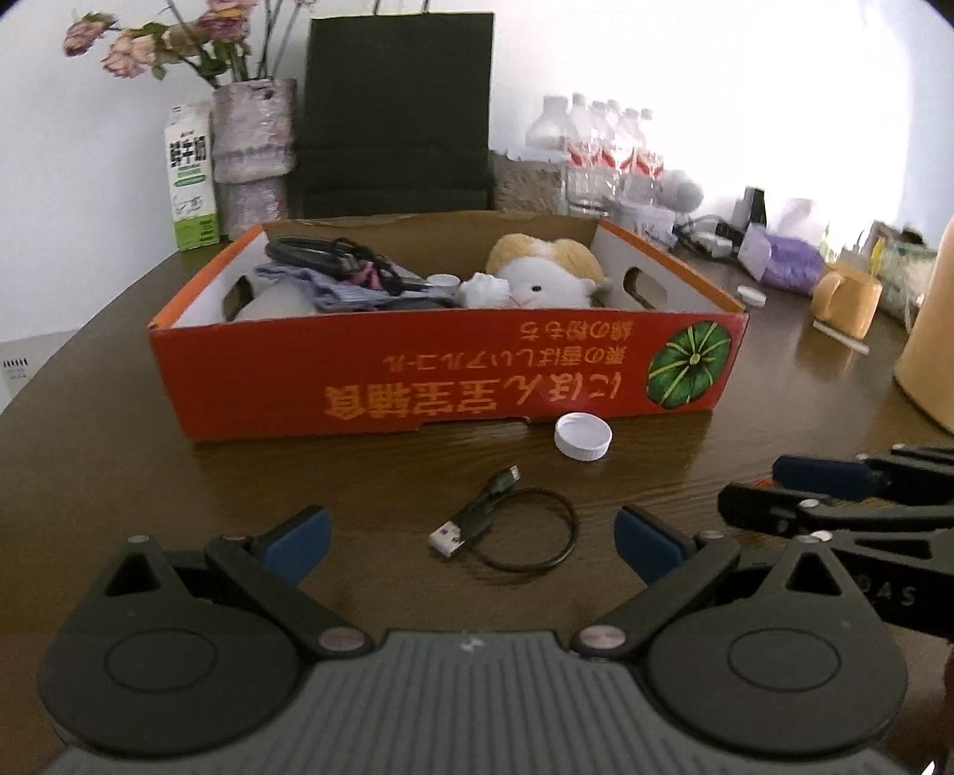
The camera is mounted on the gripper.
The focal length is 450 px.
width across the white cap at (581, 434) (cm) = 3.0
